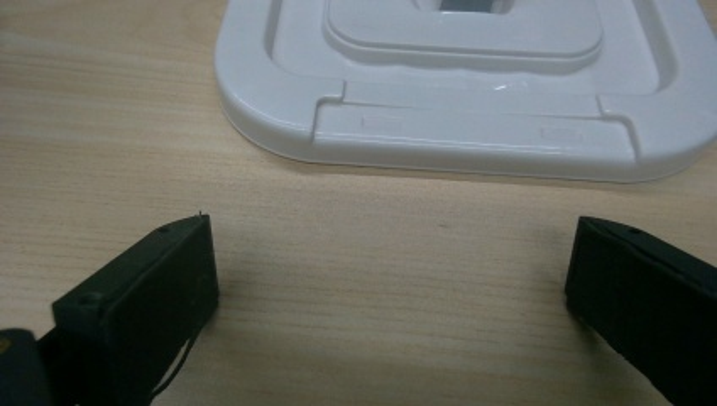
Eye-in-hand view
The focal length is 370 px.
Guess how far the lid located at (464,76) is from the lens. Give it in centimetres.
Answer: 12.4 centimetres, roughly.
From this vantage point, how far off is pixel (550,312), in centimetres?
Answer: About 9.4 centimetres.
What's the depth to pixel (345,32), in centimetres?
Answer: About 12.5 centimetres from the camera.
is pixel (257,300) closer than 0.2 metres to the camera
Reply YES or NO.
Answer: YES
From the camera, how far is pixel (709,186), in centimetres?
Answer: Roughly 11.1 centimetres.
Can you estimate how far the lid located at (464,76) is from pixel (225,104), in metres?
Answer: Just about 0.079 metres.
